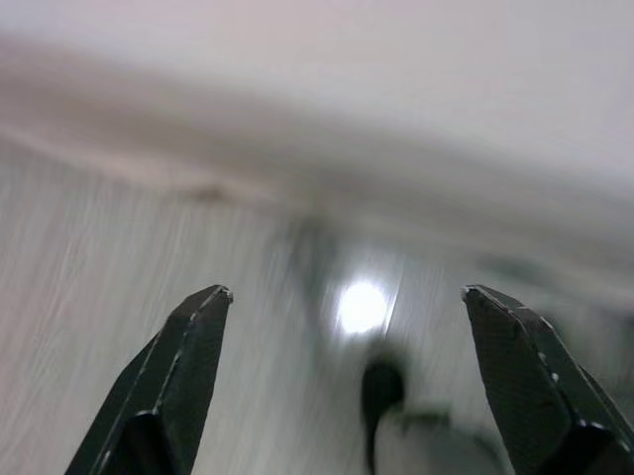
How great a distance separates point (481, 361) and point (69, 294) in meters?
0.785

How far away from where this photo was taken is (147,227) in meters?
0.709

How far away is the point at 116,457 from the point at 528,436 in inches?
2.91

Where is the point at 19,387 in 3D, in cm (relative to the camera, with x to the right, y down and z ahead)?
(-52.7, 26.4, 70.5)

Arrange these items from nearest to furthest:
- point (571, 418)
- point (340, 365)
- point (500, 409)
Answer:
1. point (571, 418)
2. point (500, 409)
3. point (340, 365)

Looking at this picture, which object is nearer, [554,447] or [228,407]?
[554,447]

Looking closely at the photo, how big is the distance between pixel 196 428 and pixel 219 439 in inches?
26.56

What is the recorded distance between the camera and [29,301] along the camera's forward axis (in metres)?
0.721

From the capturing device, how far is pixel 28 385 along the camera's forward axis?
70.5cm

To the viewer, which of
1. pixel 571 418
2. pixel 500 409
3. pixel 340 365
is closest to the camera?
pixel 571 418

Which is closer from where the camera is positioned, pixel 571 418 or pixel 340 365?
pixel 571 418

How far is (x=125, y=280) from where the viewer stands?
2.310 ft

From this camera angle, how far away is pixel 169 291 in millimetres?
692

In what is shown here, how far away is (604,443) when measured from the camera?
64 mm

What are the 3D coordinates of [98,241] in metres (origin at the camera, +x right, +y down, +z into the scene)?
(-0.394, 0.009, 0.716)

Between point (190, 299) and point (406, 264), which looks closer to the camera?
point (190, 299)

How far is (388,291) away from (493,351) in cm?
57.5

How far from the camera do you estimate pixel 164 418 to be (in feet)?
0.225

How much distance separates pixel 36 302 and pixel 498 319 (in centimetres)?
84.1

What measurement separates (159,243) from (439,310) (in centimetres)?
48.5

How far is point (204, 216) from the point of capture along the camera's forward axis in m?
0.701

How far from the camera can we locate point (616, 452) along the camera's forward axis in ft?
0.212

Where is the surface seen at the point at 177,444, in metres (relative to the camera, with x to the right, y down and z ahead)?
(-0.026, 0.038, 0.074)
